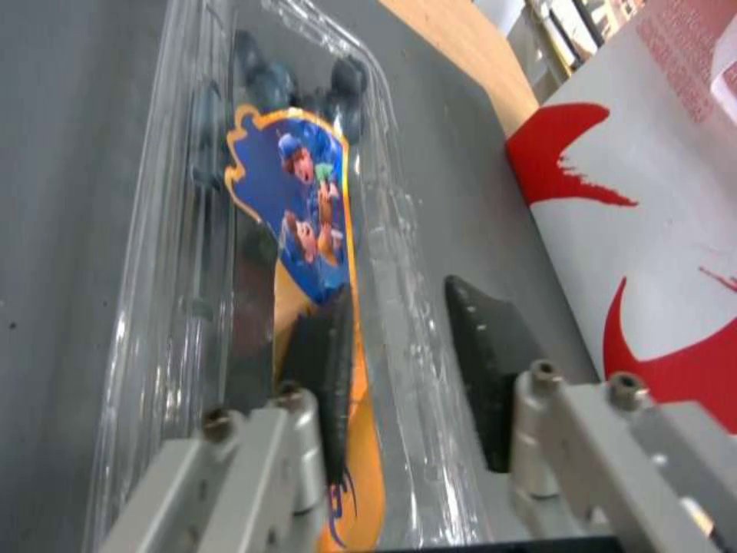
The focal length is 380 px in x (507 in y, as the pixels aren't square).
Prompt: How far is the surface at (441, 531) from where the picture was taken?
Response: About 156 mm

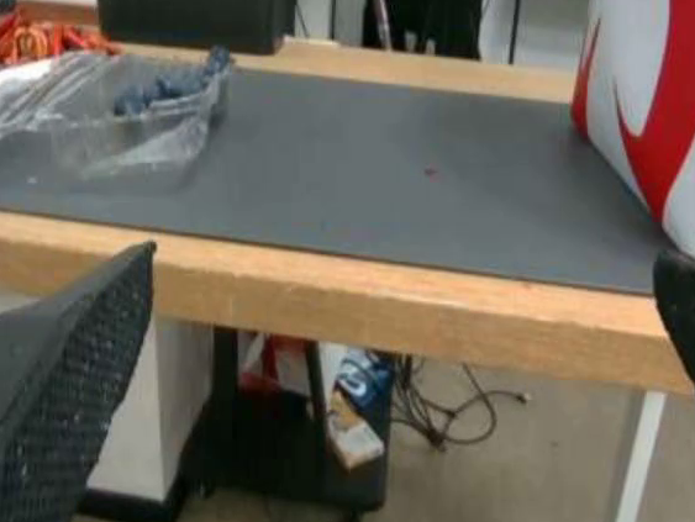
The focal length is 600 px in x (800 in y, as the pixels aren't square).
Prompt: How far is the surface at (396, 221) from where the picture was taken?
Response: About 335 mm

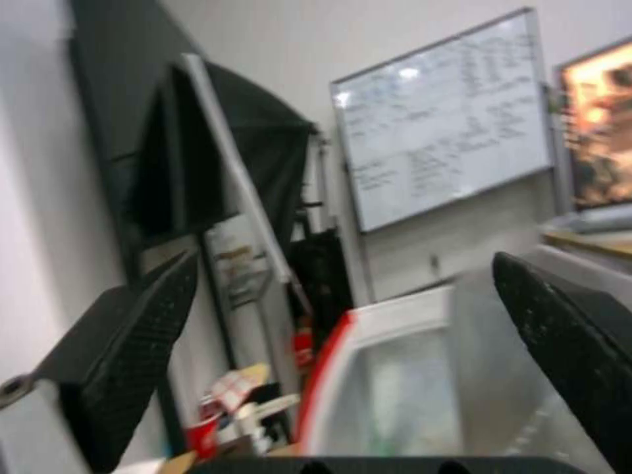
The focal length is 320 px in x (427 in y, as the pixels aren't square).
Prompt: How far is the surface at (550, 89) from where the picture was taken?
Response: About 2426 mm

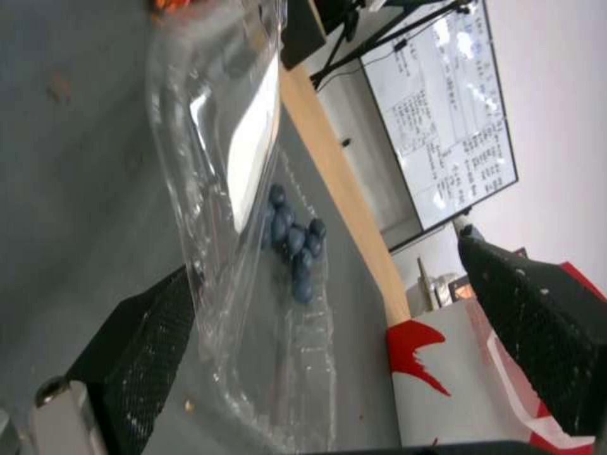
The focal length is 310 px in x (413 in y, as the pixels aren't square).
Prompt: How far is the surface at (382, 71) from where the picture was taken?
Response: About 2417 mm

